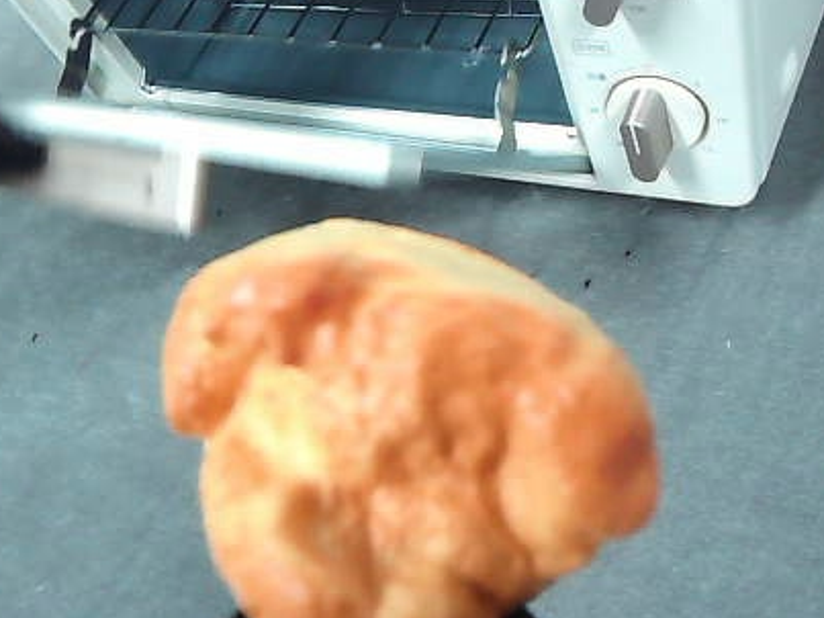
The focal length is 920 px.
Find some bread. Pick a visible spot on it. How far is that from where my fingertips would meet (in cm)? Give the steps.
Where the fingertips would meet: pixel (385, 550), depth ~ 12.3 cm
Bread: pixel (401, 443), depth ~ 8.0 cm
Ahead = object depth - fingertip depth = 8.0 - 12.3 = -4.3 cm
Right of the fingertips ~ 0.1 cm
Down from the fingertips ~ -2.0 cm
Straight-line distance = sqrt(ahead**2 + right**2 + down**2) = sqrt((-4.3)**2 + 0.1**2 + (-2.0)**2) = 4.7 cm
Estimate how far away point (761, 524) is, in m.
0.326
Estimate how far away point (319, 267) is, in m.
0.089
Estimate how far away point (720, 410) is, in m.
0.352
